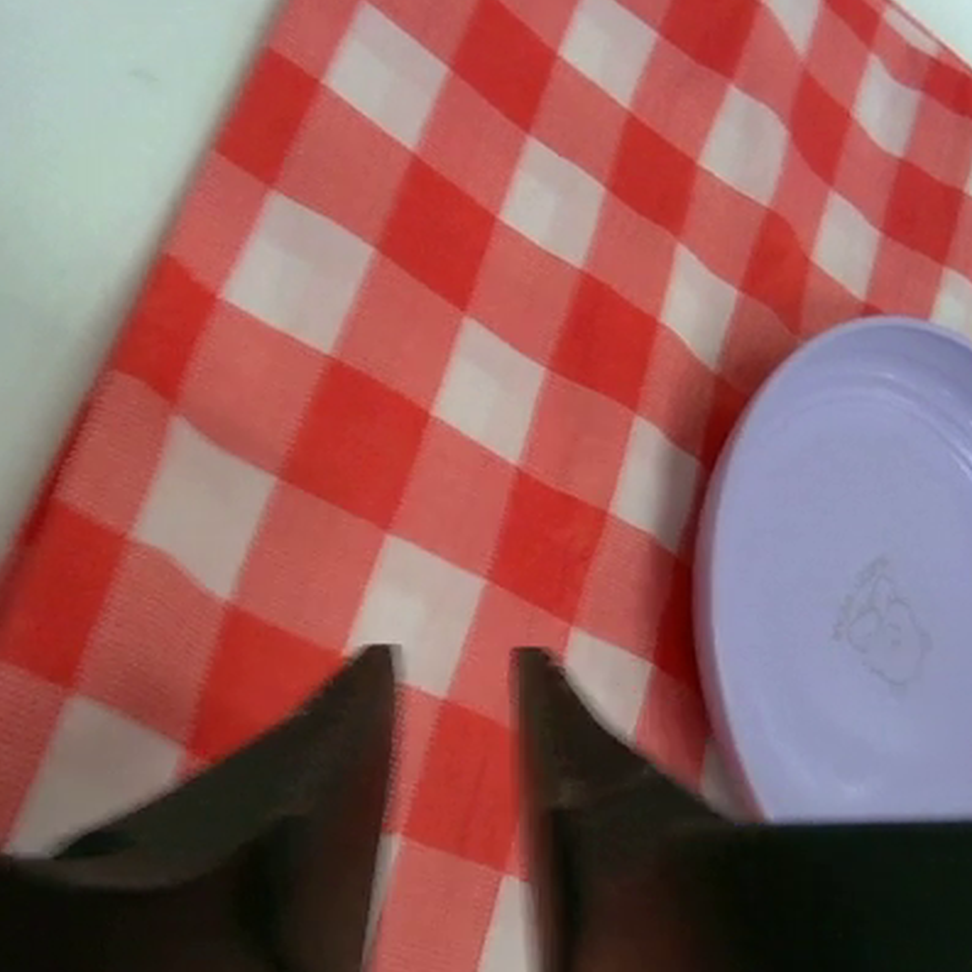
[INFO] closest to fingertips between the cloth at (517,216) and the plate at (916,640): The cloth.
